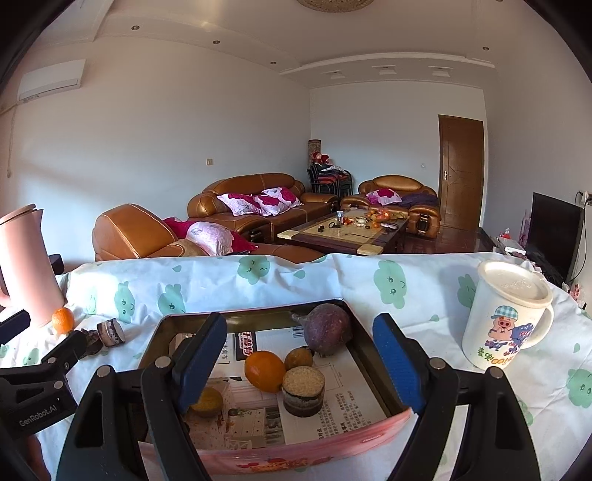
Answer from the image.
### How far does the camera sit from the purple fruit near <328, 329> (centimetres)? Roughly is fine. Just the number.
20

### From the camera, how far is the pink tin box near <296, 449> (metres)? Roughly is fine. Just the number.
0.09

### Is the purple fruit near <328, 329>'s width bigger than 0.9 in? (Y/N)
Y.

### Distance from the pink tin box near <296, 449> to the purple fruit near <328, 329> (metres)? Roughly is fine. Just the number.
0.12

